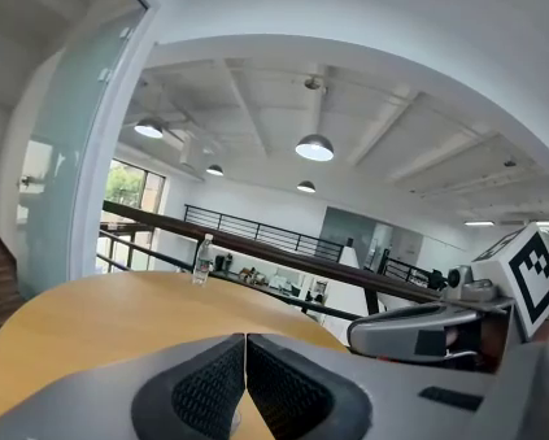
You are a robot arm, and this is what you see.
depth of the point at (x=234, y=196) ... 6241 millimeters
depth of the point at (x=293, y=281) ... 6328 millimeters
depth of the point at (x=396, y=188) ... 5889 millimeters
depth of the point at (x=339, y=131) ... 4426 millimeters
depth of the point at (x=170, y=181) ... 5387 millimeters
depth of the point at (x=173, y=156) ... 4832 millimeters
